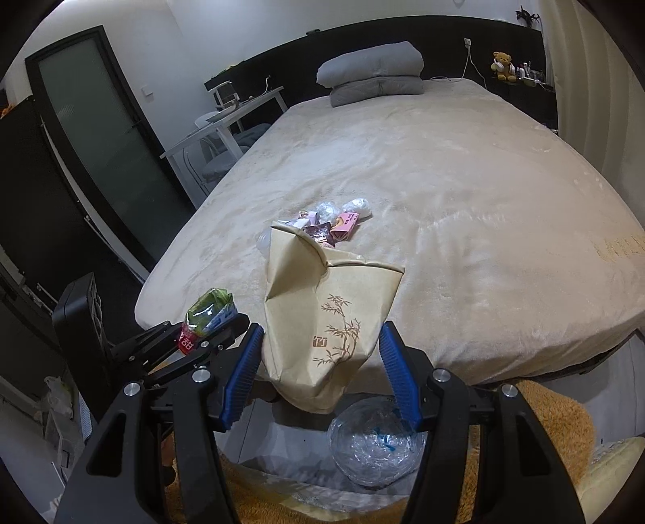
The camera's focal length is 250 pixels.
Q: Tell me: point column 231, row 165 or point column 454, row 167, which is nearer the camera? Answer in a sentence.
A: It looks like point column 454, row 167 is nearer.
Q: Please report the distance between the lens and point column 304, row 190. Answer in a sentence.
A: I'd say 61.8 cm.
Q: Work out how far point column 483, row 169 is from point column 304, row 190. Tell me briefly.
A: Straight line: 46.5 cm.
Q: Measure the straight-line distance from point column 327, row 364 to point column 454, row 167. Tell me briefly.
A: approx 60.6 cm
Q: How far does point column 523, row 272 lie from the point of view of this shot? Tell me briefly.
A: 29.8 cm.
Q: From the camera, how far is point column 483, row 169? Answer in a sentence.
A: It's 47.6 cm away.
